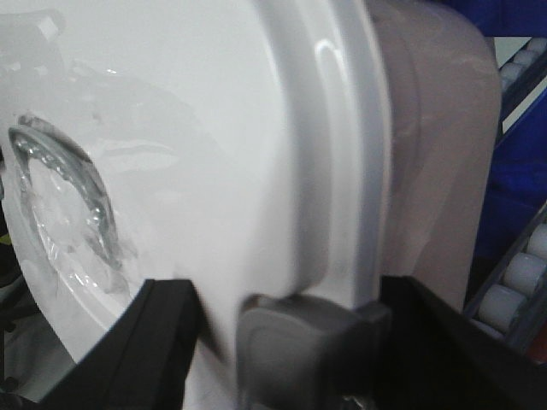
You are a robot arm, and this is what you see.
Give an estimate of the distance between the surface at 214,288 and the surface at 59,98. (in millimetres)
91
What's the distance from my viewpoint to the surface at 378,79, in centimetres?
8
